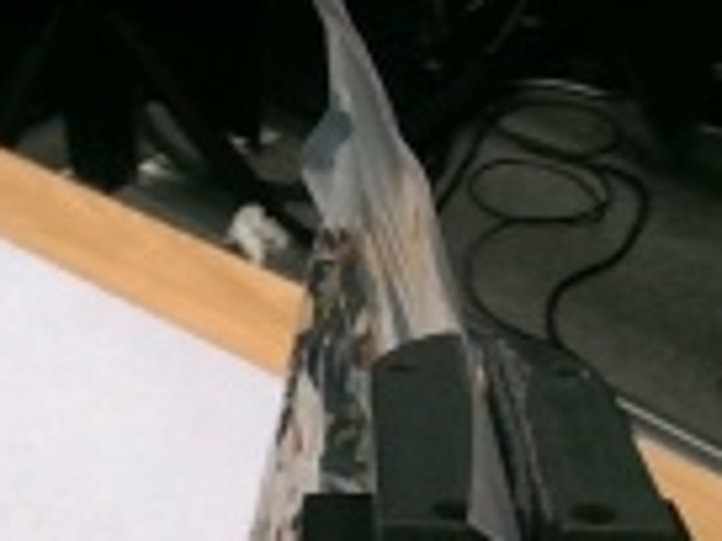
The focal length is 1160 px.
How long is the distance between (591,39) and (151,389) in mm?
1612

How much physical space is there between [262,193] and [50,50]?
35.8 cm

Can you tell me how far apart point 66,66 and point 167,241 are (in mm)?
1080

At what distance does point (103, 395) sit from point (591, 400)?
1.619 ft

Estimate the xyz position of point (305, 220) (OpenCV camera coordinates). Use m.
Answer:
(-0.083, -0.073, 1.767)

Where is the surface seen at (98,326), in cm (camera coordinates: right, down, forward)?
(-13.8, 3.0, 61.0)

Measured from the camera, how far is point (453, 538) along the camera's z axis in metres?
0.079

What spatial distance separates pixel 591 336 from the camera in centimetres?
156.6

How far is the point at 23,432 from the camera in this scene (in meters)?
0.547

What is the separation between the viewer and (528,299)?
1621 mm

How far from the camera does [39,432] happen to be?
0.548 meters

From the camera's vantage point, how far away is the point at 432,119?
6.125 feet

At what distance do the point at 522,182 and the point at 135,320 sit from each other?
129.5 cm

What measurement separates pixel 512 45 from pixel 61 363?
1530 mm

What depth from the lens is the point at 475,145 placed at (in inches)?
75.47

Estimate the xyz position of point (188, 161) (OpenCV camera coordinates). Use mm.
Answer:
(-267, -165, 1824)

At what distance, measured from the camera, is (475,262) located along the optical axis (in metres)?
1.679

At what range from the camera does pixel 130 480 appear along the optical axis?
20.69 inches
